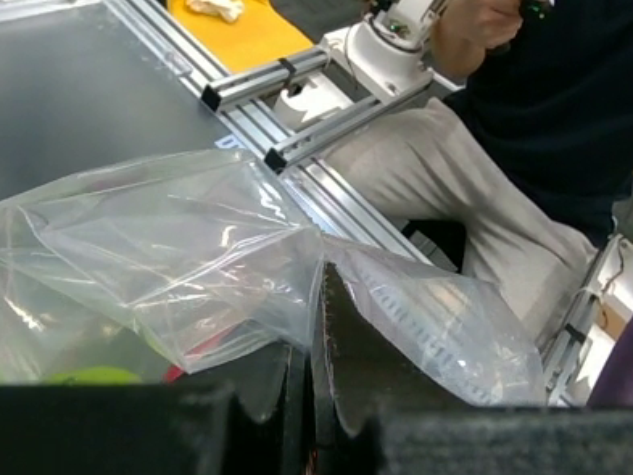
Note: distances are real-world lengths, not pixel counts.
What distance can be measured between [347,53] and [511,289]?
0.45 m

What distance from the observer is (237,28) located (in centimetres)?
166.1

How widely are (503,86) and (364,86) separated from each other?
256 mm

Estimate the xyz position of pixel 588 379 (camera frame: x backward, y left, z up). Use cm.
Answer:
(-81.6, -34.6, -17.9)

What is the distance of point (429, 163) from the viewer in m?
1.10

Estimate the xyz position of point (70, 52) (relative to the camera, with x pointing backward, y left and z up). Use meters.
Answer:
(-0.780, 0.315, 0.236)

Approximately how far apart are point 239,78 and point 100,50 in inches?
7.30

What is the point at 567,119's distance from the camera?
40.56 inches

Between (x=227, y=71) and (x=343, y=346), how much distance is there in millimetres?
852

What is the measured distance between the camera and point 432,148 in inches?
43.09

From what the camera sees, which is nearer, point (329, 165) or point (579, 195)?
point (329, 165)

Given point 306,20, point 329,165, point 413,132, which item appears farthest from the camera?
point 306,20

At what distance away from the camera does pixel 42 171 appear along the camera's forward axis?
654mm

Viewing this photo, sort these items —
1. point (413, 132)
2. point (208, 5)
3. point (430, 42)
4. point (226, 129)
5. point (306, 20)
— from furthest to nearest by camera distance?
point (306, 20) > point (208, 5) > point (413, 132) > point (430, 42) > point (226, 129)

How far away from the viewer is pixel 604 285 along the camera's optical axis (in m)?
0.93

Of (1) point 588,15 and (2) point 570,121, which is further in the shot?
(2) point 570,121

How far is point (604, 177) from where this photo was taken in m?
1.06

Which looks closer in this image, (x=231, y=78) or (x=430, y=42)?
(x=231, y=78)

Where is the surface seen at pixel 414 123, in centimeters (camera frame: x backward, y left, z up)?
(-109.8, -17.2, 20.1)

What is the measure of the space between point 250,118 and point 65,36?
0.865ft

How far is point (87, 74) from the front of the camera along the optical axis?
769 millimetres

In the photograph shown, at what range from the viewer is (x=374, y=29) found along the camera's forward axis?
964 millimetres

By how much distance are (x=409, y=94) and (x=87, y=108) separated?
518mm
